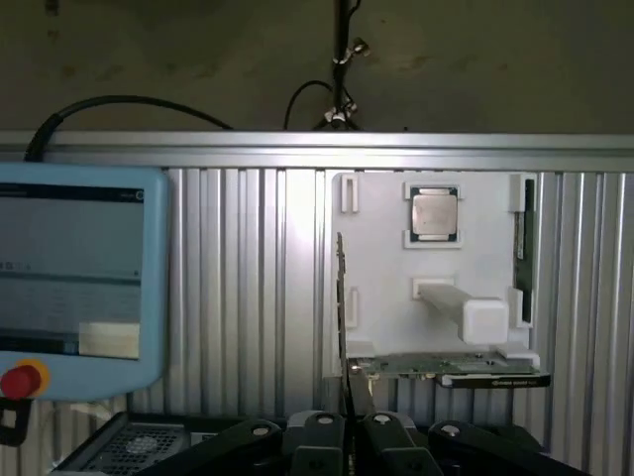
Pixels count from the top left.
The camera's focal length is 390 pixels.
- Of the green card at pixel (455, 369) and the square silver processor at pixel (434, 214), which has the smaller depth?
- The green card.
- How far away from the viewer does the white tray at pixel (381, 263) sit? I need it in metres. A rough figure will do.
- 0.39 metres.
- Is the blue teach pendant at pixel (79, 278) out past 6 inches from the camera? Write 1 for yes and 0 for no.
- 1
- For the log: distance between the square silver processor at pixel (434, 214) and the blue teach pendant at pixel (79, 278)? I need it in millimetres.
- 348 millimetres.
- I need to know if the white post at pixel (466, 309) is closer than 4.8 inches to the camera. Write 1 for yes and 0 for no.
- 0
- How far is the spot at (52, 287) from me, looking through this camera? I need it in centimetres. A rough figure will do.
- 38 centimetres.
